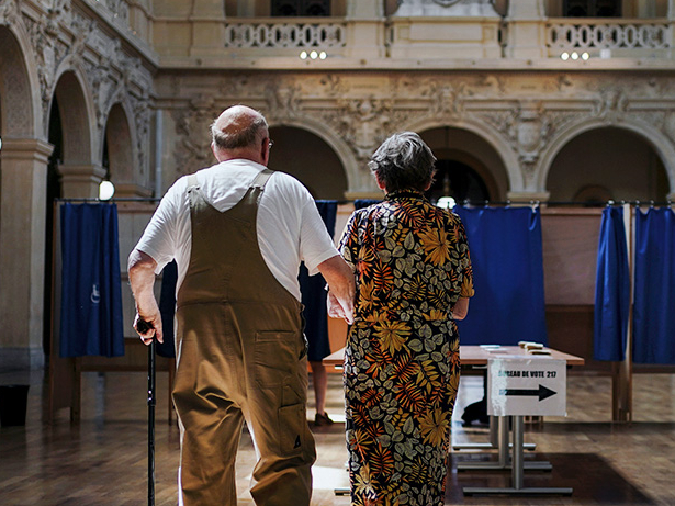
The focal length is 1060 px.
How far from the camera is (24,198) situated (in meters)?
15.4

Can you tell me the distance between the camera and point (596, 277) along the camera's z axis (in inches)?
359

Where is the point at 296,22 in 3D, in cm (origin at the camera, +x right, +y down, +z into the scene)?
(-79, -456, 2113)

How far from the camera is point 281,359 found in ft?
11.2

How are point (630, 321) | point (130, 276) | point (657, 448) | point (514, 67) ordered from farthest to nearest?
point (514, 67), point (630, 321), point (657, 448), point (130, 276)

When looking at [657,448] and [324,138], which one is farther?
[324,138]

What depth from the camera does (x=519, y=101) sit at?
20.4 metres

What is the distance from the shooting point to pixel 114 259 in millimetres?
9403

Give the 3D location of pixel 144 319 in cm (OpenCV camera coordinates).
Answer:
(-62, 22, 353)

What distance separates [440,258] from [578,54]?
17.5 metres

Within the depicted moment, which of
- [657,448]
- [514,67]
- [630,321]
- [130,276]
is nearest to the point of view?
[130,276]

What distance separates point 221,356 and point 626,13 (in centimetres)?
2177

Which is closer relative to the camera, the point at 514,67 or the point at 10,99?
the point at 10,99

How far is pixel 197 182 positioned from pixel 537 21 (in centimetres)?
1782

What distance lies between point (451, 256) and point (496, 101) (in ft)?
56.3

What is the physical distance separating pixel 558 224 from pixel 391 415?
19.4ft

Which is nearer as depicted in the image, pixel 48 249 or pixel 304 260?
pixel 304 260

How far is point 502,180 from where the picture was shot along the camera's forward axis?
23.1m

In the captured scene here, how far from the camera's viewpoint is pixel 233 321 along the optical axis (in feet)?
11.2

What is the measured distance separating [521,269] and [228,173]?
599 cm

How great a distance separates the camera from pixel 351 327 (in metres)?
3.79

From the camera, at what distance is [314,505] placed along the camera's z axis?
5.61 meters

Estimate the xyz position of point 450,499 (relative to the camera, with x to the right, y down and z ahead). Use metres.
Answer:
(0.61, 1.34, 5.73)
